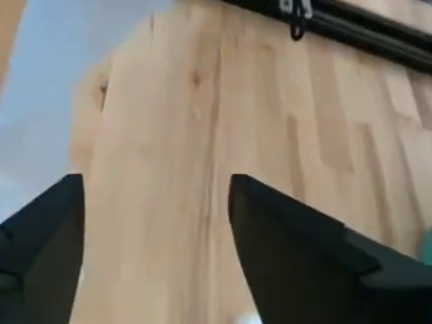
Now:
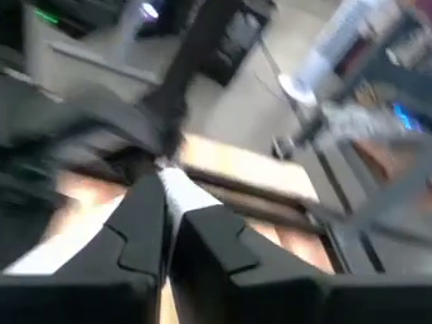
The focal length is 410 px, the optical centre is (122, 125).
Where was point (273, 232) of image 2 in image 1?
[405, 77]
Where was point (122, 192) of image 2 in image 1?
[238, 12]
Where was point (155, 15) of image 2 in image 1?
out of view
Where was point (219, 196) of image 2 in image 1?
[348, 28]
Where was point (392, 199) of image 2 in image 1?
out of view
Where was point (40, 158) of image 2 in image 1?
moved
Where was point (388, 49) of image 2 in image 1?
out of view
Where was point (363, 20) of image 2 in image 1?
out of view
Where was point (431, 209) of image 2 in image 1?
out of view
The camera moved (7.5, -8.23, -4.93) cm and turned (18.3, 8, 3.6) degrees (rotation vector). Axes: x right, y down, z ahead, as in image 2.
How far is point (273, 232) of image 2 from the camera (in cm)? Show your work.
Same point in image 1: (405, 77)
Lens distortion: small
Without the rotation = (405, 77) rotated by (-18.3, -8, -3.6) degrees = (330, 193)
Shift in x = 330 − 273 = 57 px
Pixels from centre = 330 − 122 = 208 px
Depth = (focal length × move right − pixels from centre × move ahead) / shift = (410 × 7.5 − 208 × (-4.93)) / 57 = (3075 − (-1025.44)) / 57 = 4100.44 / 57 = 71.9 cm
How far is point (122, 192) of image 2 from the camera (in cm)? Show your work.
Same point in image 1: (238, 12)
Lens distortion: small
Without the rotation = (238, 12) rotated by (-18.3, -8, -3.6) degrees = (172, 142)
Shift in x = 172 − 122 = 50 px
Pixels from centre = 172 − 122 = 50 px
Depth = (focal length × move right − pixels from centre × move ahead) / shift = (410 × 7.5 − 50 × (-4.93)) / 50 = (3075 − (-246.5)) / 50 = 3321.5 / 50 = 66.4 cm
